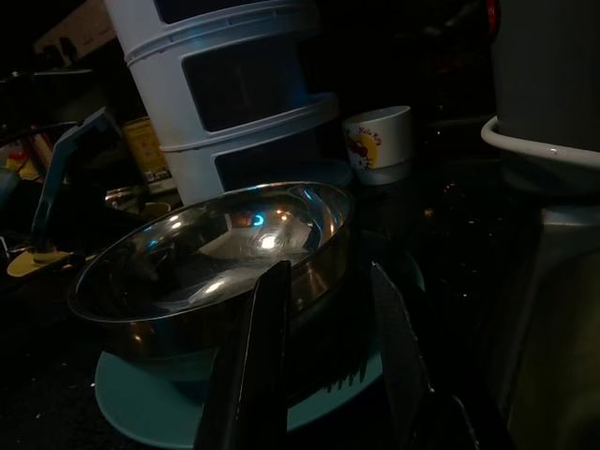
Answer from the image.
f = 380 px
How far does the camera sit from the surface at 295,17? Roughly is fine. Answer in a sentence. From the lens, the surface at 295,17 is about 40 cm away.
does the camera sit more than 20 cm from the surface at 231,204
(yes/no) yes
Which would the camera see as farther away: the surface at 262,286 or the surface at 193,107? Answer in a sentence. From the camera's viewpoint, the farther of the surface at 262,286 and the surface at 193,107 is the surface at 193,107.
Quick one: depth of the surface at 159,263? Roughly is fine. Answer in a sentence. By my estimate, the surface at 159,263 is 26 cm from the camera.
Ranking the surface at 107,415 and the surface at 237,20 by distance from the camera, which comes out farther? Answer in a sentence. Of the surface at 107,415 and the surface at 237,20, the more remote from the camera is the surface at 237,20.
